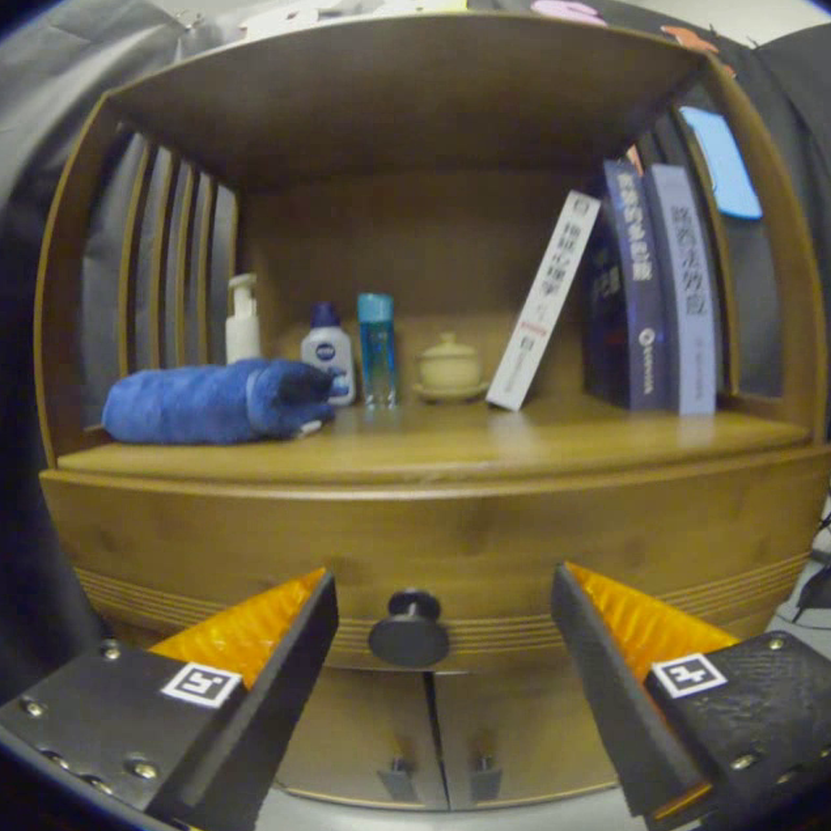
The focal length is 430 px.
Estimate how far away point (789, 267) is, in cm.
20.5
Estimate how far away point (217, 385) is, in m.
0.27
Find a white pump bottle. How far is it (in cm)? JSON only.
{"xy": [241, 319], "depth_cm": 44.9}
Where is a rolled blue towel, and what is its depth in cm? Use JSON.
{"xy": [213, 402], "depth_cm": 26.2}
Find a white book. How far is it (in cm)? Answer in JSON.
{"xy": [545, 301], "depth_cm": 37.0}
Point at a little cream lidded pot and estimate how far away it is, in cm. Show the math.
Position in the image: (449, 367)
Edge pixels: (418, 368), (482, 368)
Size in the image = 482 - 418 = 64 px
True size ≈ 6.7 cm
Distance = focal length × true size / size in the image = 430 × 6.7 / 64 = 45.0 cm
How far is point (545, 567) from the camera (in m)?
0.20
